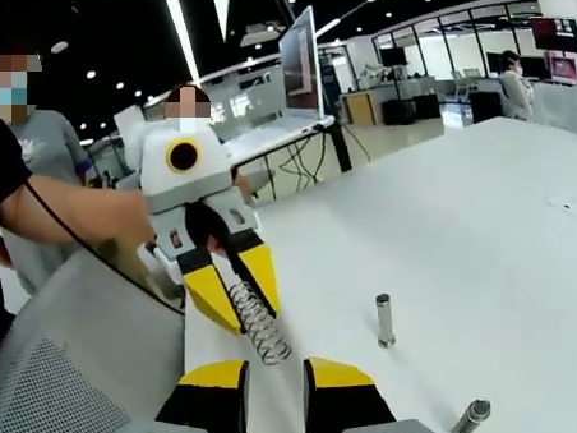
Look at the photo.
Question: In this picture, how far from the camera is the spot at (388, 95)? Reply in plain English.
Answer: In camera coordinates, the spot at (388, 95) has a depth of 190.5 inches.

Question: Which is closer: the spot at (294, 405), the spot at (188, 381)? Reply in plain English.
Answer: Of the two, the spot at (294, 405) and the spot at (188, 381), the one nearest the camera is the spot at (188, 381).

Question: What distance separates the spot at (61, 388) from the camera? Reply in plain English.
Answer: The distance from the camera to the spot at (61, 388) is 5.2 inches.

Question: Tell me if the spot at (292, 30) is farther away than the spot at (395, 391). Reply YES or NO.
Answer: YES

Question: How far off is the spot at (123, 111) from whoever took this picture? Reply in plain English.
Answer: Seen from the camera, the spot at (123, 111) lies at a depth of 173.4 inches.

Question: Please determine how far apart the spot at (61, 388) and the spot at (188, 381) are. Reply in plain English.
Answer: The estimated distance from the spot at (188, 381) to the spot at (61, 388) is 7.4 inches.

